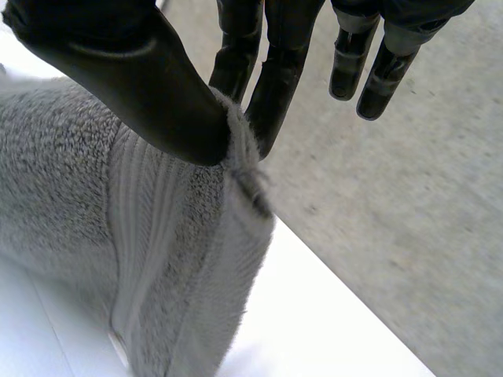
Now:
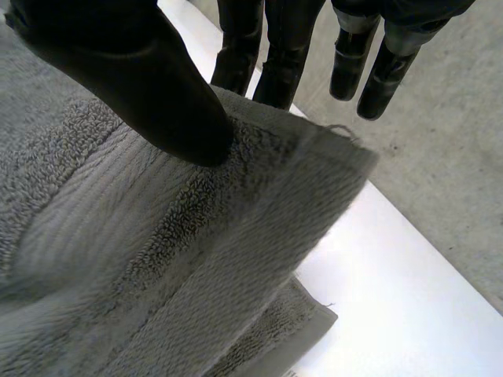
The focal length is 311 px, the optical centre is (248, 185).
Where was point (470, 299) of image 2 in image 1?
[374, 328]
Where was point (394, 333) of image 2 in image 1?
[314, 364]
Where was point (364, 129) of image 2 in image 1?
[289, 192]
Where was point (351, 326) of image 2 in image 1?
[281, 363]
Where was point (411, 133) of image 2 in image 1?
[323, 197]
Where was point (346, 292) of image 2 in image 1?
[276, 335]
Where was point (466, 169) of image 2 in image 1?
[363, 225]
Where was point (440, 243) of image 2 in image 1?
[352, 283]
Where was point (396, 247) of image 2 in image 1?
[317, 291]
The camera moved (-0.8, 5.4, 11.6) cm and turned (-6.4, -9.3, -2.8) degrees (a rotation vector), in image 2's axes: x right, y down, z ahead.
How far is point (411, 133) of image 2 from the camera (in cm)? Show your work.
In image 1: (323, 197)
Lens distortion: small
Without the rotation = (323, 197) rotated by (6.4, 9.3, 2.8) degrees = (379, 167)
Shift in y = 167 − 133 = 34 px
Pixels from centre = 167 − 185 = -18 px
Depth = (focal length × move down − pixels from centre × move ahead) ÷ shift = (311 × 5.4 − (-18) × 11.6) ÷ 34 = (1679.4 − (-208.8)) ÷ 34 = 1888.2 ÷ 34 = 55.5 cm
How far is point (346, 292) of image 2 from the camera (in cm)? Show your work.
In image 1: (276, 335)
Lens distortion: small
Without the rotation = (276, 335) rotated by (6.4, 9.3, 2.8) degrees = (319, 300)
Shift in x = 319 − 346 = -27 px
Pixels from centre = 319 − 248 = 71 px
Depth = (focal length × move right − pixels from centre × move ahead) ÷ shift = (311 × (-0.8) − 71 × 11.6) ÷ (-27) = (-248.8 − 823.6) ÷ (-27) = -1072.4 ÷ (-27) = 39.7 cm
